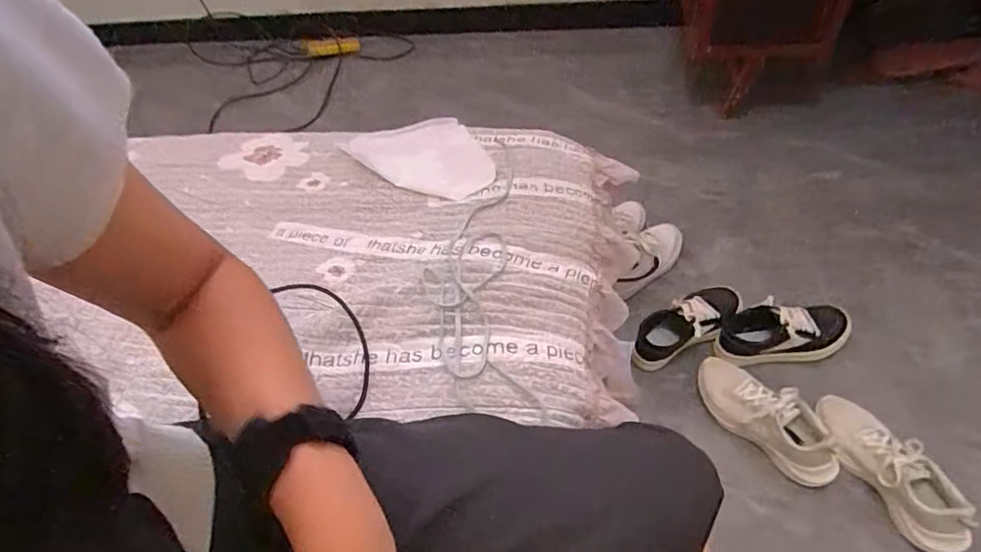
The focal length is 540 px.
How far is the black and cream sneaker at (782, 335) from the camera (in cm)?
102.2
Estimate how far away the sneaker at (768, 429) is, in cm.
91.9
